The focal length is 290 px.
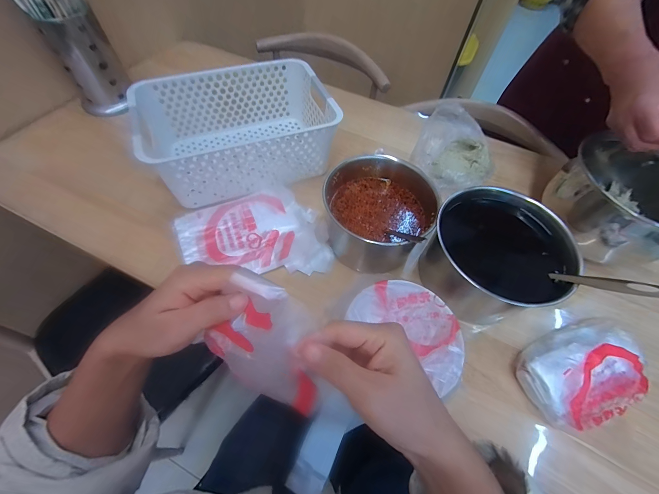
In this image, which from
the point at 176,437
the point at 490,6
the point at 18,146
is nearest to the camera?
the point at 18,146

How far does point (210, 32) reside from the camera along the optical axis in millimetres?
833

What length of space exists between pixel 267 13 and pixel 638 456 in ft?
4.445

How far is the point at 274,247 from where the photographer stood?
0.449 metres

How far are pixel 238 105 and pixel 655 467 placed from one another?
0.803 m

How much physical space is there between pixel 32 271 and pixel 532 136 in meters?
1.133

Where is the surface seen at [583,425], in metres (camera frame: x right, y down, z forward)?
(0.297, 0.208, 0.333)

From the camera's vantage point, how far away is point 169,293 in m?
0.204

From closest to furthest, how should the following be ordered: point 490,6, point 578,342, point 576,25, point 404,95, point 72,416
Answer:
point 72,416
point 578,342
point 576,25
point 404,95
point 490,6

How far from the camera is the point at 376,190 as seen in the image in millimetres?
448

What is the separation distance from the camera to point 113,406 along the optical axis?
0.813 feet

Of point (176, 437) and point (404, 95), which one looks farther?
point (404, 95)

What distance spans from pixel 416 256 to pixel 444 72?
1.009m

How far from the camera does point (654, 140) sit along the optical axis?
0.365 meters

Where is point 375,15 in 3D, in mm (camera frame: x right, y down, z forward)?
(181, -901, 1111)

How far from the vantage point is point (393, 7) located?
3.563 feet

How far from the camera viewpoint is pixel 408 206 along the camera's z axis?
438 millimetres

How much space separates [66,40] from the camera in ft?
1.642

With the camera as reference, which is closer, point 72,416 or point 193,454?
point 72,416

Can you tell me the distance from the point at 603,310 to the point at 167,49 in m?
1.088

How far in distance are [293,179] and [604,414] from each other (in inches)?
20.77

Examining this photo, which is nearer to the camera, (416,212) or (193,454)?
(416,212)

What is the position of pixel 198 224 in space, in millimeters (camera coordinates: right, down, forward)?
(-211, -36, 458)
